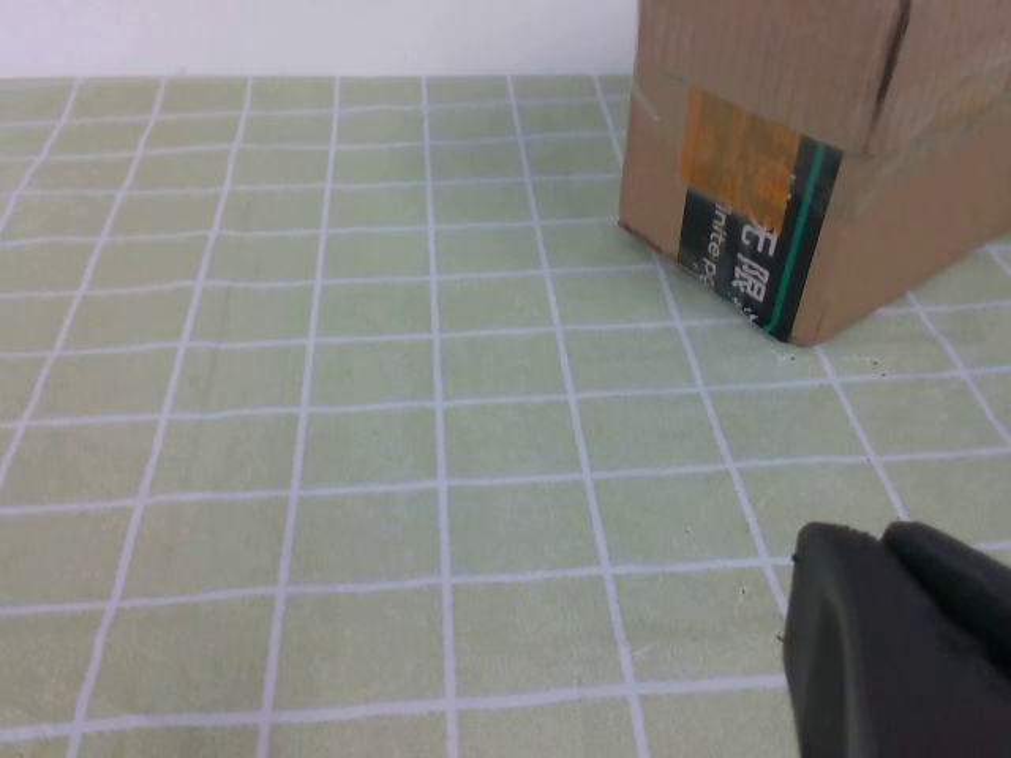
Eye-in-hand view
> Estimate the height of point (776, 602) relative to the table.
Around 0.0 in.
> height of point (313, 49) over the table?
Around 0.7 in.
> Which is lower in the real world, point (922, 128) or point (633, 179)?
Point (633, 179).
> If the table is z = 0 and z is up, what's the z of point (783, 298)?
Around 0.8 in.
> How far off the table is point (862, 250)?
Around 1.7 in.
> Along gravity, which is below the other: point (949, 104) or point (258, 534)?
Point (258, 534).
